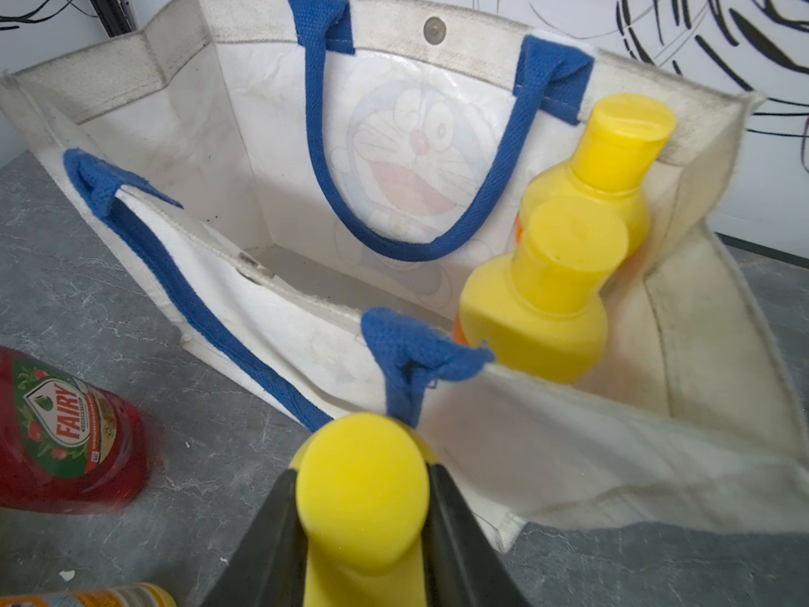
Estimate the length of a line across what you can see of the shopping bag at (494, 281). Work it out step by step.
True size ≈ 30.3 cm
Endpoints: (24, 137), (785, 370)
Size in pixels = √((785 - 24)² + (370 - 137)²) = 796 px
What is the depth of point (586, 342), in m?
0.129
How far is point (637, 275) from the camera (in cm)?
14.2
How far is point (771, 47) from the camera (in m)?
0.315
